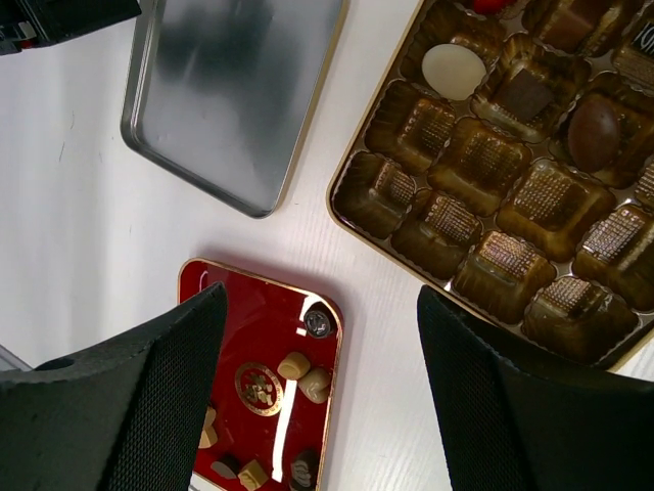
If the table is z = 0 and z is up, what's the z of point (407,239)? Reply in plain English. It's 1.6 inches up.
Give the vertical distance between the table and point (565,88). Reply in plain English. Its height is 1.6 inches.
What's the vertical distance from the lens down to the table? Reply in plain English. The camera is at 10.9 inches.
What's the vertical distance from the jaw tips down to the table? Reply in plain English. The drop is 5.9 inches.
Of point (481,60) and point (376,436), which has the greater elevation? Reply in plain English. It's point (481,60).
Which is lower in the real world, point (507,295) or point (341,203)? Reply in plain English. It's point (507,295).
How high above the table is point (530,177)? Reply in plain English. Its height is 1.0 inches.
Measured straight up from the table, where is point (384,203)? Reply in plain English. Its height is 1.2 inches.
